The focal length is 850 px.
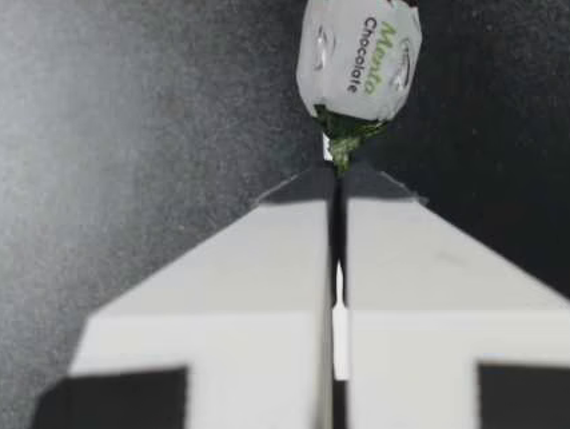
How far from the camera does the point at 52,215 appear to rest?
336 millimetres

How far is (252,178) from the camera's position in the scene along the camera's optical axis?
0.329 m

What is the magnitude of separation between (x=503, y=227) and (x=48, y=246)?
0.176 meters

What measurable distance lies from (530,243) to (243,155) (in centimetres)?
11.5

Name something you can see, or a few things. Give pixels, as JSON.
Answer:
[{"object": "candy", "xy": [359, 54]}]

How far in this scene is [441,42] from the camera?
32.7cm

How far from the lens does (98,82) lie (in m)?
0.337

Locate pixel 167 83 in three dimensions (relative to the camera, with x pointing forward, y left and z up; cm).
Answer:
(33.4, 4.6, 5.1)

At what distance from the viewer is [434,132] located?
0.324 meters

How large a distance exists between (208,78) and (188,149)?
0.029 metres

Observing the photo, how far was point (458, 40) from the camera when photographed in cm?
32.6

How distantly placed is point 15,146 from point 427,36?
0.548ft

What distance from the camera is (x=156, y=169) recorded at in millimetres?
333

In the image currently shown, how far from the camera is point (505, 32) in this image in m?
0.325

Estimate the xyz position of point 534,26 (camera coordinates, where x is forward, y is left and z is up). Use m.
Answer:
(0.324, -0.097, 0.073)
